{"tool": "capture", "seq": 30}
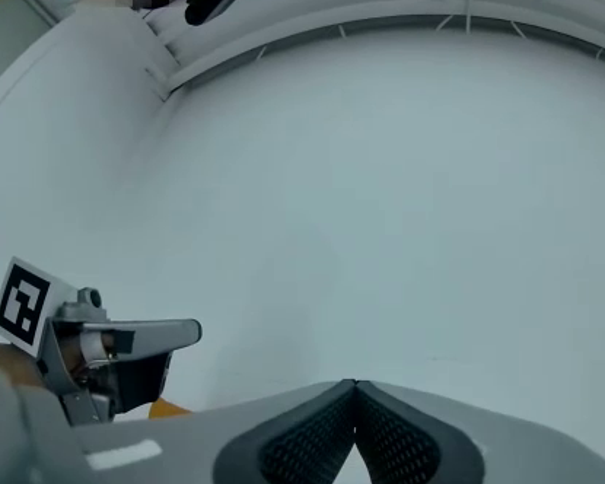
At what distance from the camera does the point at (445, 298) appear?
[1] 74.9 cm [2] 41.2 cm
[2] 41.2 cm
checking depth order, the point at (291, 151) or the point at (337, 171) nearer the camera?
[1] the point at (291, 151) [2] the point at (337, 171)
[2] the point at (337, 171)
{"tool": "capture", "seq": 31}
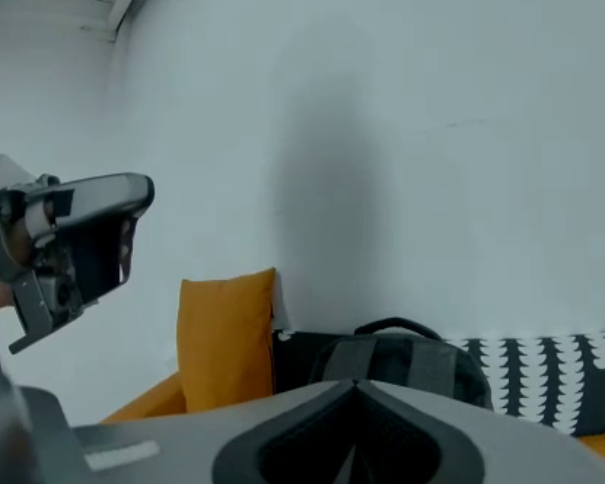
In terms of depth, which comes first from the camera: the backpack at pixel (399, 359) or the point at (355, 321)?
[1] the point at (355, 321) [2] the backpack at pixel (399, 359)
[2] the backpack at pixel (399, 359)
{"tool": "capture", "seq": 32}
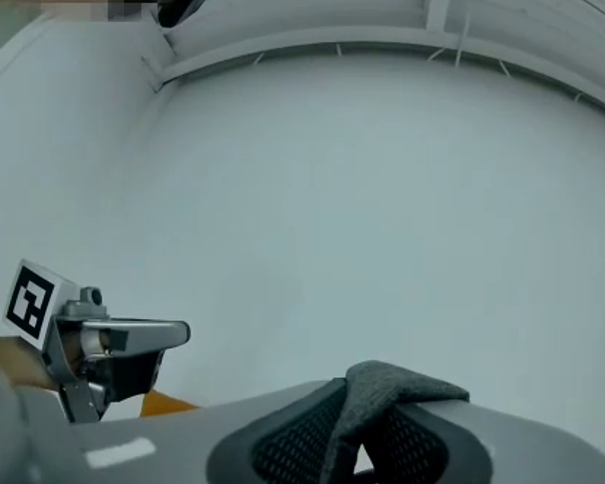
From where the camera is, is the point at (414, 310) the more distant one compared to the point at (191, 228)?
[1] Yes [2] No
[2] No
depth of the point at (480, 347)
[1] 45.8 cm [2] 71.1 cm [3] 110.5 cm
[1] 45.8 cm
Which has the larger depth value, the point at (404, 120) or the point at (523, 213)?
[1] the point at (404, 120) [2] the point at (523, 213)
[1] the point at (404, 120)
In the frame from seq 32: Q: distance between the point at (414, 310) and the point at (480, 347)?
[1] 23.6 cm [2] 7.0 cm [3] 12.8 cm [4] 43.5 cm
[1] 23.6 cm
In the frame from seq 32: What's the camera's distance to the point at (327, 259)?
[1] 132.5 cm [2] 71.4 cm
[2] 71.4 cm
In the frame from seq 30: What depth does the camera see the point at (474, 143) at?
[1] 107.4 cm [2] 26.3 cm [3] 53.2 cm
[3] 53.2 cm
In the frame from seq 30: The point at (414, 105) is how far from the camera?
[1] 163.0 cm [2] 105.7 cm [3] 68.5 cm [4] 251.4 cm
[3] 68.5 cm
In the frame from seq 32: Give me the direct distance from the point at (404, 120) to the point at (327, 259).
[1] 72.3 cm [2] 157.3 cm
[1] 72.3 cm
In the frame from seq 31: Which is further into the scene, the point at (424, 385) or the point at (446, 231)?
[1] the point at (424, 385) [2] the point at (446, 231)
[2] the point at (446, 231)
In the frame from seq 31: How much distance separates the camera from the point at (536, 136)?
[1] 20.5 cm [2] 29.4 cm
[1] 20.5 cm
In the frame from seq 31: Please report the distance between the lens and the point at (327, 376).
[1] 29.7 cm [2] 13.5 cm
[1] 29.7 cm
